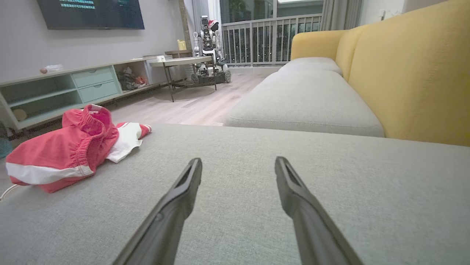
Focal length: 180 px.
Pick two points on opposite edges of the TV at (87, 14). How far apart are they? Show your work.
True size ≈ 115.0 cm
Edges: (42, 14), (141, 14)
Size in pixels = 141 − 42 = 99 px
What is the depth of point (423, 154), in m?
0.321
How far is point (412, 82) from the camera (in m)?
0.472
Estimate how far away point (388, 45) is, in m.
0.677
